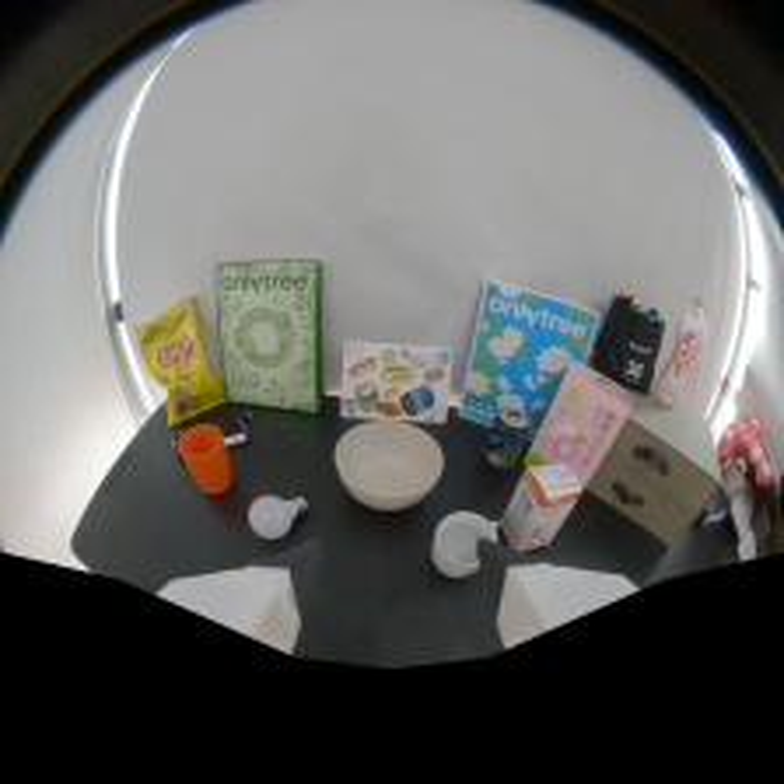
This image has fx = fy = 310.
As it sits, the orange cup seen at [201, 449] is 9.2 centimeters tall.
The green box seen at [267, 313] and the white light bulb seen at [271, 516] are 34.9 centimeters apart.
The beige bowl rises 7.8 centimeters from the work surface.
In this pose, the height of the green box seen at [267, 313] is 27.9 centimeters.
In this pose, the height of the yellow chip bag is 20.6 centimeters.
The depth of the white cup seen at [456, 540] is 35.5 centimeters.
